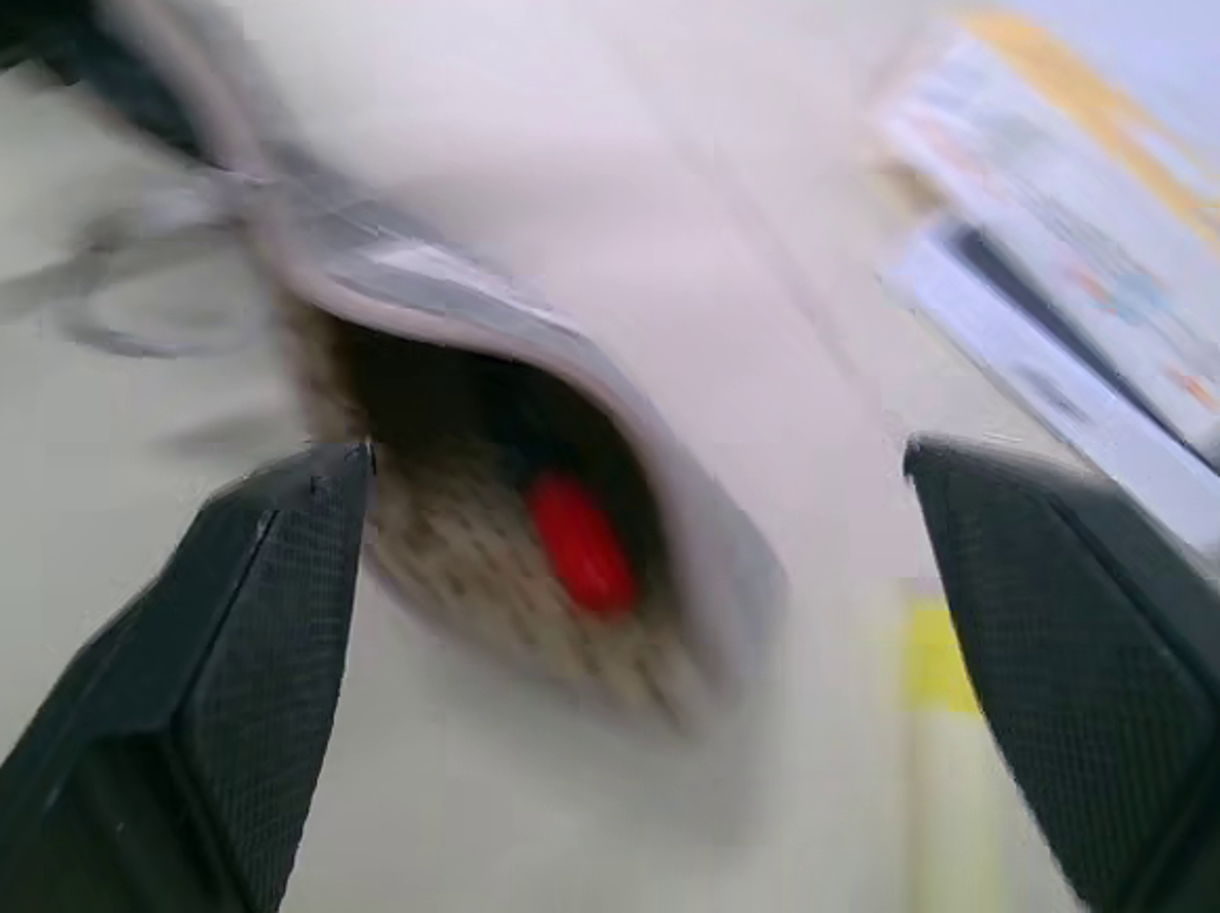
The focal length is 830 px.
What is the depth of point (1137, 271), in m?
0.328
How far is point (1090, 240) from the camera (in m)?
0.339
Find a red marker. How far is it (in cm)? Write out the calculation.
Position in the image: (580, 546)
Edges: (525, 505), (578, 480)
Size in the image = sqrt((578 - 525)^2 + (505 - 480)^2) = 59 px
True size: about 1.5 cm
Depth = focal length * true size / size in the image = 830 * 1.5 / 59 = 21.1 cm
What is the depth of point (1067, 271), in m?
0.348
